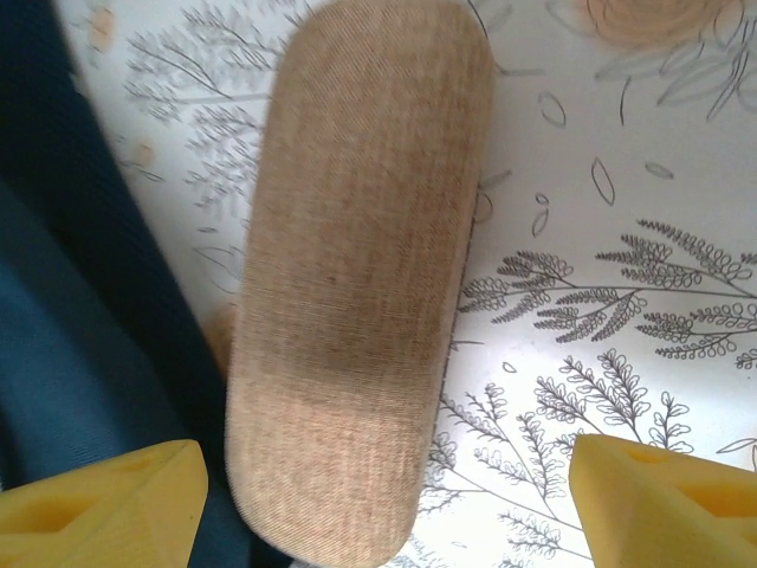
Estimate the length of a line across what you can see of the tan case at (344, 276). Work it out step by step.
True size: about 5.8 cm
Endpoints: (246, 259), (457, 296)
Size in pixels = sqrt((457 - 246)^2 + (296 - 259)^2) = 214 px
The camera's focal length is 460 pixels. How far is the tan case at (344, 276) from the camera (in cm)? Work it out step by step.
Depth = focal length * true size / size in pixels = 460 * 5.8 / 214 = 12.5 cm
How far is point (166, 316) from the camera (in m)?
0.170
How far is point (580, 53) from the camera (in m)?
0.126
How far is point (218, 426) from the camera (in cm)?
16.6
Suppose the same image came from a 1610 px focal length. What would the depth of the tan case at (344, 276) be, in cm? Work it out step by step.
Depth = focal length * true size / size in pixels = 1610 * 5.8 / 214 = 43.6 cm
